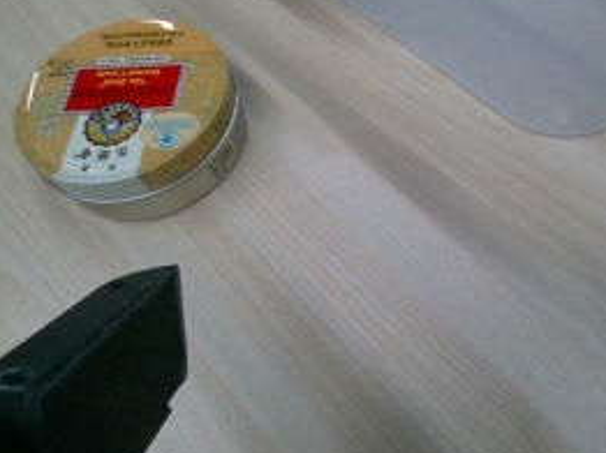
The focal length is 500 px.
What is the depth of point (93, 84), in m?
0.16
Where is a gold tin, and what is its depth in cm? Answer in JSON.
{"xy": [128, 112], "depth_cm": 15.8}
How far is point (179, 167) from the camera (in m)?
0.15
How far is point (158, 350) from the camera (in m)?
0.08
